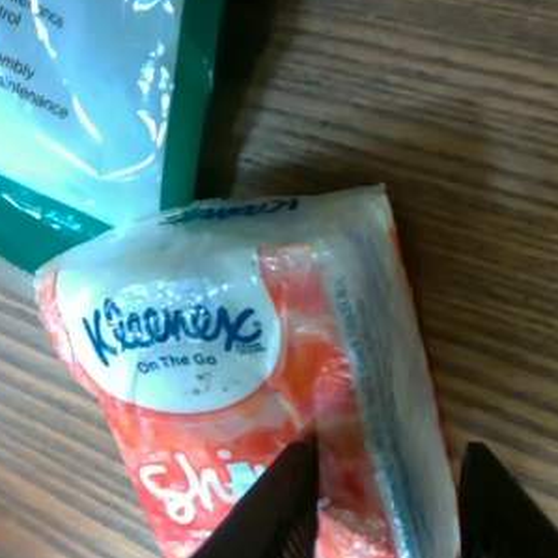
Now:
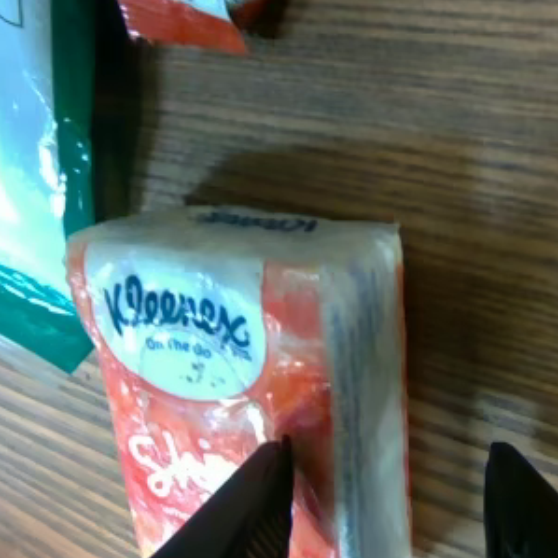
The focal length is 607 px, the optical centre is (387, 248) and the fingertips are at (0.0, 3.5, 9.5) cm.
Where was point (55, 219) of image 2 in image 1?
[151, 149]
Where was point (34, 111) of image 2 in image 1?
[150, 10]
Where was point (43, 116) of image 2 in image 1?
[163, 18]
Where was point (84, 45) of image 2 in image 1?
out of view
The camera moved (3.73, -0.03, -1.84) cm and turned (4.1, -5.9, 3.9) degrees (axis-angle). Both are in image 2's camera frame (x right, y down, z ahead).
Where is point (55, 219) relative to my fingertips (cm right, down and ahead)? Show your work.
Same point in image 1: (151, 149)
Lens distortion: small
Corrected for the turn = (151, 149) rotated by (-4.1, 5.9, -3.9) degrees = (218, 209)
Parallax in x = 218 - 55 = 163 px
Pixels from centre = 218 - 387 = -169 px
Depth = (focal length × move right - pixels from centre × move ahead) / parallax = (607 × 3.73 - (-169) × (-1.84)) / 163 = (2264.11 - 310.96) / 163 = 1953.15 / 163 = 12.0 cm
Right of the camera = (x - centre x) × depth / focal length = (55 - 387) × 12.0 / 607 = -6.6 cm
Down from the camera = (y - centre y) × depth / focal length = (219 - 248) × 12.0 / 607 = -0.6 cm
Offset = (right, down, depth) - fingertips = (-6.6, -0.6, 12.0) - (0.0, 3.5, 9.5) = (-6.6, -4.1, 2.5) cm
Would closing now pinch that exact spot? no
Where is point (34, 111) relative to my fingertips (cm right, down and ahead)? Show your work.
Same point in image 1: (150, 10)
Lens distortion: small
Corrected for the turn = (150, 10) rotated by (-4.1, 5.9, -3.9) degrees = (211, 79)
Parallax in x = 211 - 34 = 177 px
Pixels from centre = 211 - 387 = -176 px
Depth = (focal length × move right - pixels from centre × move ahead) / parallax = (607 × 3.73 - (-176) × (-1.84)) / 177 = (2264.11 - 323.84) / 177 = 1940.27 / 177 = 11.0 cm
Right of the camera = (x - centre x) × depth / focal length = (34 - 387) × 11.0 / 607 = -6.4 cm
Down from the camera = (y - centre y) × depth / focal length = (111 - 248) × 11.0 / 607 = -2.5 cm
Offset = (right, down, depth) - fingertips = (-6.4, -2.5, 11.0) - (0.0, 3.5, 9.5) = (-6.4, -6.0, 1.5) cm
Would closing now pinch that exact spot? no
